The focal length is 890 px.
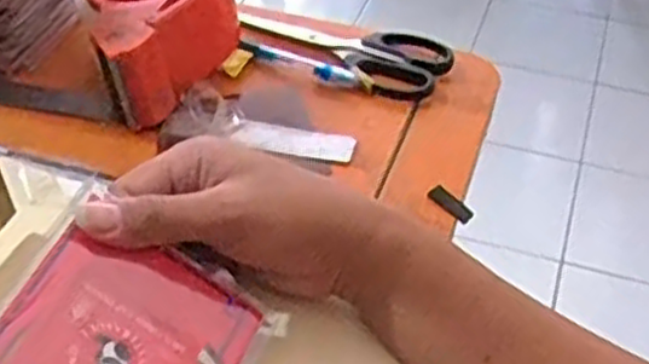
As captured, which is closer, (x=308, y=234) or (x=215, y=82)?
(x=308, y=234)

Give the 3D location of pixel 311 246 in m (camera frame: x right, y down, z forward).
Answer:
(-0.006, 0.031, 0.430)

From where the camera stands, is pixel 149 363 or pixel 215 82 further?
pixel 215 82

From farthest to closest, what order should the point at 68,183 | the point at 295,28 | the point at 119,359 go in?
1. the point at 295,28
2. the point at 68,183
3. the point at 119,359

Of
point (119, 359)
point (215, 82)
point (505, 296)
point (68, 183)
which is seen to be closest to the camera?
point (119, 359)

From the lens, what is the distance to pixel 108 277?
417mm

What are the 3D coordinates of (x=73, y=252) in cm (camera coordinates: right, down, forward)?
(-11.8, 3.3, 41.8)

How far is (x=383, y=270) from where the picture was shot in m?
0.435

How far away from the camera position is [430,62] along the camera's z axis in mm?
649

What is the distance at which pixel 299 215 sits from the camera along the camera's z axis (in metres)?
0.423

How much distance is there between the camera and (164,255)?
43.4cm

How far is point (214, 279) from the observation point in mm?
451

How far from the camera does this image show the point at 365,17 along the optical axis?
2452 millimetres

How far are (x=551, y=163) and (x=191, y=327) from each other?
1713mm

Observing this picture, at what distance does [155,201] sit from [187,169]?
0.033 metres

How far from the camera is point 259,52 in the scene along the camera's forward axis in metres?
0.659

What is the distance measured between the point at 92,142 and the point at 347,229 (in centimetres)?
23.6

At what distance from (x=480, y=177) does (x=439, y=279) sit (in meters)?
1.696

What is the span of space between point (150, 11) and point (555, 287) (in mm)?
1274

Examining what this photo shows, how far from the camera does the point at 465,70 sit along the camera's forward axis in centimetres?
65.1

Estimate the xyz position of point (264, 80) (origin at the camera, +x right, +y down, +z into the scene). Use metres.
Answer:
(-0.044, -0.074, 0.649)

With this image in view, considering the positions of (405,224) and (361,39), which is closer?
(405,224)

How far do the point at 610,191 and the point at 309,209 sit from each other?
4.823 feet
